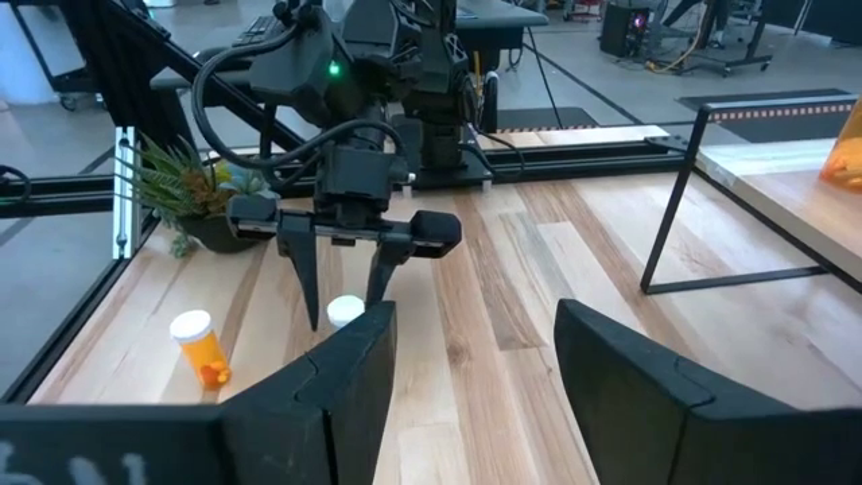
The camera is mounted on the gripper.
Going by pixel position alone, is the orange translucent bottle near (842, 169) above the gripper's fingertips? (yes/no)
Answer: Yes.
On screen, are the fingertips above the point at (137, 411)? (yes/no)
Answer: Yes.
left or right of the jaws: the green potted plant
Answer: Relative to the gripper, the green potted plant is on the left.
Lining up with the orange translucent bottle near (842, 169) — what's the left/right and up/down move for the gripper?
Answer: Along its own axes, the gripper should go toward the orange translucent bottle near (842, 169) by 25.1 cm right and 0.3 cm up.
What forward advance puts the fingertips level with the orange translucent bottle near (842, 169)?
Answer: The orange translucent bottle near (842, 169) lies ahead of the gripper tips, along the gripper axis, by 18.3 cm.
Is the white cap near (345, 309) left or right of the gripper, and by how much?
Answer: Relative to the jaws, the side-to-side position of the white cap near (345, 309) is 7.8 cm left.
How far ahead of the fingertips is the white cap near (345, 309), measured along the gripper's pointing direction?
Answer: The forward distance from the fingertips along the gripper's pointing direction to the white cap near (345, 309) is 18.4 cm.
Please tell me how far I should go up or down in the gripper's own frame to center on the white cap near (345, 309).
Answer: The gripper's vertical error to the white cap near (345, 309), expressed in its own frame, is 9.9 cm down.
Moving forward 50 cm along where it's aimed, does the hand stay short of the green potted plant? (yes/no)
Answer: No
